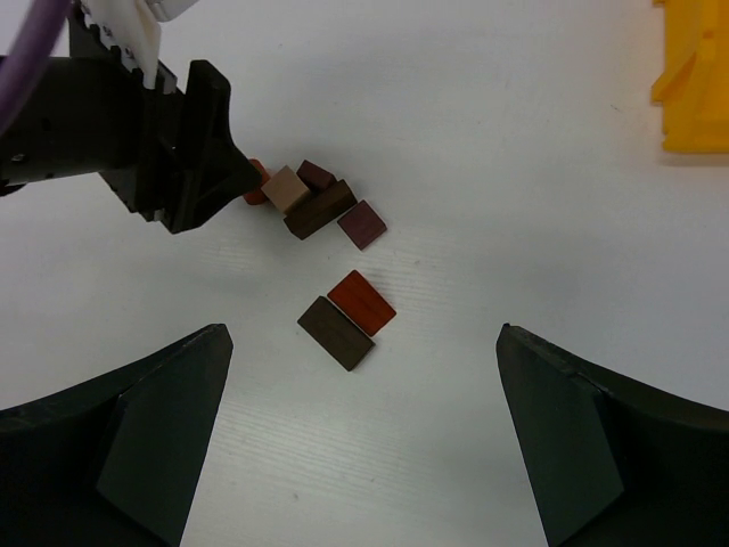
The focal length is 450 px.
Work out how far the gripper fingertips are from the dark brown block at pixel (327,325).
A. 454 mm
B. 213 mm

B

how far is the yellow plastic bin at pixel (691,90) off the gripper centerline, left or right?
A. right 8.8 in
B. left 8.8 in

A

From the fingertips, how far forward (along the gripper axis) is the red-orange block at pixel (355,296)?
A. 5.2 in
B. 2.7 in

A

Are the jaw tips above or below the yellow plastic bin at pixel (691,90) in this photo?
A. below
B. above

A

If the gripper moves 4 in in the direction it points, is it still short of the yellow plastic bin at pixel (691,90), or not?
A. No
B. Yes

B

